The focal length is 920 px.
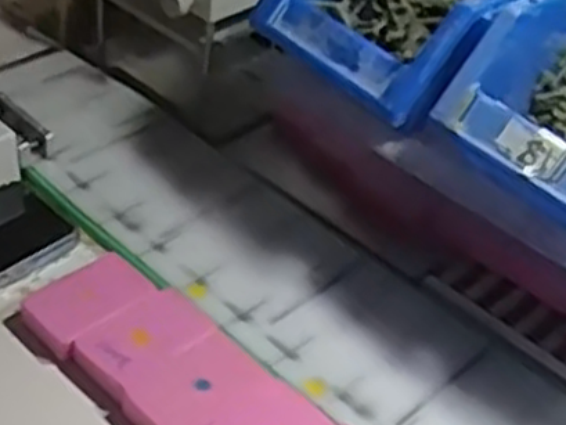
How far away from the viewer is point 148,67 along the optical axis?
0.718m

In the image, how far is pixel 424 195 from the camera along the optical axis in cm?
58.6

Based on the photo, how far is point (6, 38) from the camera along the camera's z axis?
30.25 inches

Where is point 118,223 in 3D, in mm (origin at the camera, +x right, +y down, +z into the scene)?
(-104, 7, 578)

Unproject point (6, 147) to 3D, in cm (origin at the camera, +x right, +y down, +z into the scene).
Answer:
(-17.4, -4.1, 57.4)

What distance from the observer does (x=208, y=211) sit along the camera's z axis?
594mm

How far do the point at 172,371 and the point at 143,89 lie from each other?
0.273m

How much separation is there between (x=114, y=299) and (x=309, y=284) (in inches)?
4.65

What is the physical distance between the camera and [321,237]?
58.3 cm

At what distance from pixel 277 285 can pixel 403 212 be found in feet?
0.330

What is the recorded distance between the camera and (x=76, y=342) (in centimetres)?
48.6

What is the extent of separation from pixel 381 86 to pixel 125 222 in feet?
0.635

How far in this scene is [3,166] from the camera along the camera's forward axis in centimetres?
57.9

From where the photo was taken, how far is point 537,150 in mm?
442

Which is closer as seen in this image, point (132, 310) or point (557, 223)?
point (557, 223)

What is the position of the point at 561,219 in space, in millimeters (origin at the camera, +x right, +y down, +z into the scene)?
(133, 4, 452)

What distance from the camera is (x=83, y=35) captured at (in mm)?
747

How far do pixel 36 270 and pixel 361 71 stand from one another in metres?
0.223

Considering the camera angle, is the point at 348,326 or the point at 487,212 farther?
the point at 348,326

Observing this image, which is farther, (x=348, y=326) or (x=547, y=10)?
(x=348, y=326)

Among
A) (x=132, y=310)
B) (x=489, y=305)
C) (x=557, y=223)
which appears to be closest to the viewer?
(x=557, y=223)

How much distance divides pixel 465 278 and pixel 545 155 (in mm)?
151

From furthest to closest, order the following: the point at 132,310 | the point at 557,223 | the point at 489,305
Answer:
the point at 489,305 → the point at 132,310 → the point at 557,223
